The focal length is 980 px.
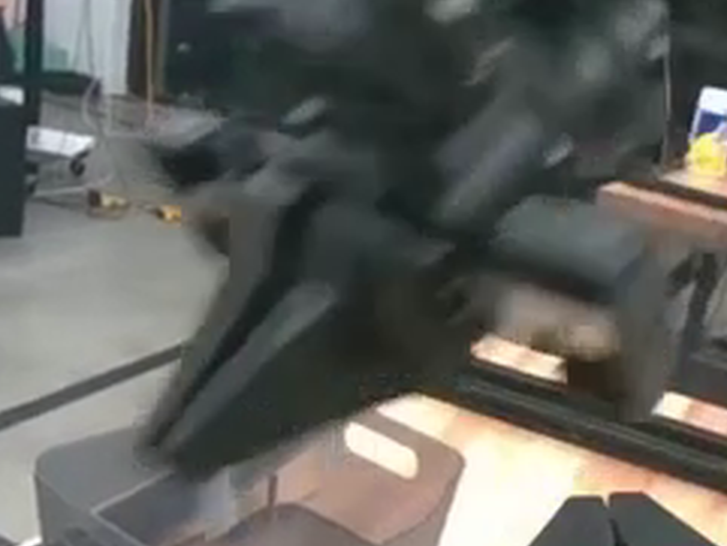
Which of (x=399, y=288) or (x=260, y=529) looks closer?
(x=399, y=288)

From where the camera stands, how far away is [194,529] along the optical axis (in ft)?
1.894

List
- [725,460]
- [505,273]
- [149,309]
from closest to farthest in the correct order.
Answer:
1. [505,273]
2. [725,460]
3. [149,309]

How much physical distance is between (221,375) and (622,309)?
0.108 metres

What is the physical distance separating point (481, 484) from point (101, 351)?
2.244 meters

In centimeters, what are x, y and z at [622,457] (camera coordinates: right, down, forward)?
(20.8, 14.7, 75.6)

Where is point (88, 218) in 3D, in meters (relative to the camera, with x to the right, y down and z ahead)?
(-1.018, -0.196, 3.951)

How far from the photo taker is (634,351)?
0.753 feet

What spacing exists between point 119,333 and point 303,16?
278.5cm

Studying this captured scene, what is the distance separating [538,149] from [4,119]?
136.12 inches

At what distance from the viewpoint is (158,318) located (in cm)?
308.5

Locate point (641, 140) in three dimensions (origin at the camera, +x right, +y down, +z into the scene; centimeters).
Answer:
(9.3, -4.4, 31.9)

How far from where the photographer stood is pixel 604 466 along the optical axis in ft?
2.436

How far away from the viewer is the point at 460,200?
0.258 m

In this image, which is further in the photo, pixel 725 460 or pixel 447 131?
pixel 725 460

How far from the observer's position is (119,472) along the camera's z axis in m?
0.525

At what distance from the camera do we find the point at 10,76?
12.596 feet

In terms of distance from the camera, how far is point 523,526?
64.0cm

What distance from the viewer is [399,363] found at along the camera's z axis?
27.6 cm

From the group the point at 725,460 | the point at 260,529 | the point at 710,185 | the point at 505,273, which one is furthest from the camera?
the point at 710,185

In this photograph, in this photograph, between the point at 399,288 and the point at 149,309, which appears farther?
the point at 149,309

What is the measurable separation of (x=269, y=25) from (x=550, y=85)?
0.269 feet

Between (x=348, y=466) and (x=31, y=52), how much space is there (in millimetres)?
3582
